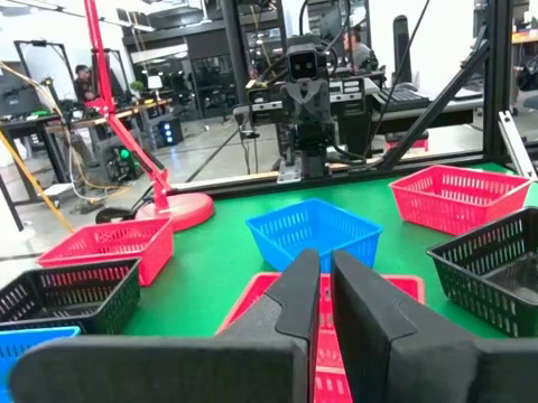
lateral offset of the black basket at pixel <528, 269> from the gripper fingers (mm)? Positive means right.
+241

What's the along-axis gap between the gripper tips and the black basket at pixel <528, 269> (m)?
0.237

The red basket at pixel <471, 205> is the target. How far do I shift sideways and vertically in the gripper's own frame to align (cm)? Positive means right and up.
[+21.4, -9.7]

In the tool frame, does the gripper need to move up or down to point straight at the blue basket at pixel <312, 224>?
down

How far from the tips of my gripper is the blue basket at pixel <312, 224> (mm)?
424

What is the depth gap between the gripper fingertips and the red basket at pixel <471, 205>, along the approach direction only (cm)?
32.3

